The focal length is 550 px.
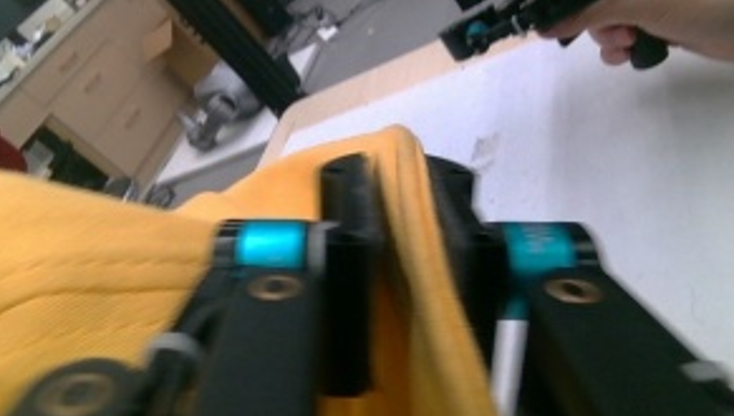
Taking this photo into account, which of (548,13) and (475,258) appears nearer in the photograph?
(475,258)

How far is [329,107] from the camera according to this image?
0.751m

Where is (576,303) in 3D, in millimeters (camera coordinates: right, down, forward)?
(26, 12, 70)

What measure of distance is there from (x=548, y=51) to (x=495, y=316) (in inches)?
18.28

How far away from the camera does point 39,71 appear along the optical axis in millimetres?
2643

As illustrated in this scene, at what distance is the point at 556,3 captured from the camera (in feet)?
1.033

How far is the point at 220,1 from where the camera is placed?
4.637 ft

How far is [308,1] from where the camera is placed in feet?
11.093

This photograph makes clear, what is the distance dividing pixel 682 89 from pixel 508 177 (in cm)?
13.1

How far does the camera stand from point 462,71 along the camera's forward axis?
562 millimetres

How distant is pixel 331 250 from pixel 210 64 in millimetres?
3186

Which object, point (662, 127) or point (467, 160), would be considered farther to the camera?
point (467, 160)

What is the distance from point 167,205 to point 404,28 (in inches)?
56.81

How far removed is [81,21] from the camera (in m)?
2.862

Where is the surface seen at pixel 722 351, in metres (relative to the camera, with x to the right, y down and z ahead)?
(0.169, 0.068, 0.273)

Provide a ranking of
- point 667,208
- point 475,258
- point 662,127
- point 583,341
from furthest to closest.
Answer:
point 662,127 → point 667,208 → point 475,258 → point 583,341

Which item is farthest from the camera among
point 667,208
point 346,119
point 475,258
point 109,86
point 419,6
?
point 109,86

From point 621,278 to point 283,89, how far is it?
1.355 m

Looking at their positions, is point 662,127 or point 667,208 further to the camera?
point 662,127

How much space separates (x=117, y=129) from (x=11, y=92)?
548 mm

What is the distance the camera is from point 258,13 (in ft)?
10.477

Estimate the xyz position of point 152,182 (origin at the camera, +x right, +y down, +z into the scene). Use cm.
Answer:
(-121.1, -14.3, 302.4)

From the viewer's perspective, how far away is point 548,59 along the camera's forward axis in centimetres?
49.2
